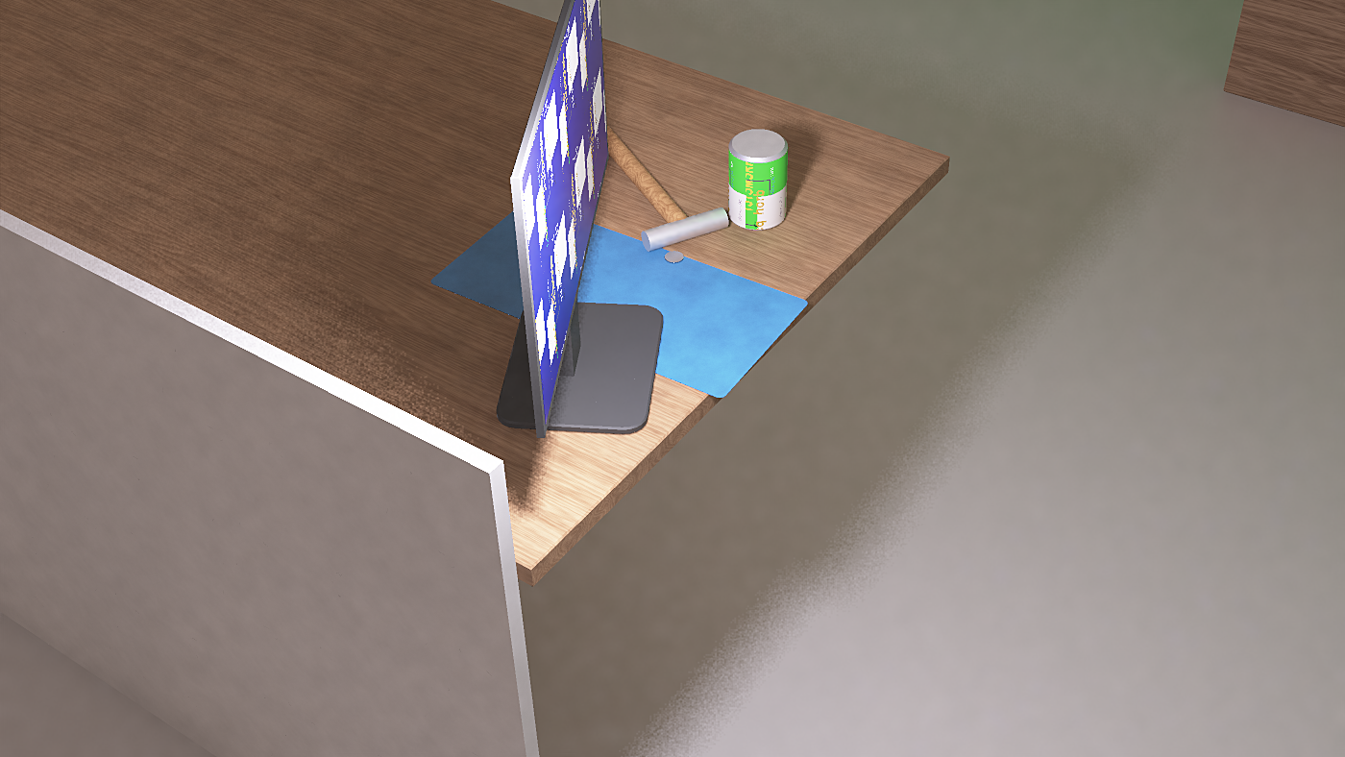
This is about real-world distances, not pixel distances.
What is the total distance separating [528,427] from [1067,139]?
2.107m

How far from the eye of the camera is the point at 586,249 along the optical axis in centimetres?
184.9

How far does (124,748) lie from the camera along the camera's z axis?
2.399 metres

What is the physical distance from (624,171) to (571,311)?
1.535 feet

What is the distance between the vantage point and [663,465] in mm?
2824

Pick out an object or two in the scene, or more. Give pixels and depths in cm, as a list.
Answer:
- can [757, 179]: 203.2 cm

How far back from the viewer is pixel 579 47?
1.723 meters

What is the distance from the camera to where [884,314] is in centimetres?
312.3

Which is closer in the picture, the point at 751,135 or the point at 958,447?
the point at 751,135

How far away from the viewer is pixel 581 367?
6.161 feet

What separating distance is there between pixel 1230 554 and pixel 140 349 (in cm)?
173.7

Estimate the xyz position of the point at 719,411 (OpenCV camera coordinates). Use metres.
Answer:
(0.083, 0.059, 2.925)

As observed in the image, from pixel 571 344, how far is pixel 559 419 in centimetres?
8.7

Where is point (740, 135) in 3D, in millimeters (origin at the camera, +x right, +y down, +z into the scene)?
(85, -304, 2055)

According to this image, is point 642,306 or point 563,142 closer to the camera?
point 563,142

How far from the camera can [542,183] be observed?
1536 mm

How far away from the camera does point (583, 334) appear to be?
1922 millimetres

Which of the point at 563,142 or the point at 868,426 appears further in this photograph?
the point at 868,426
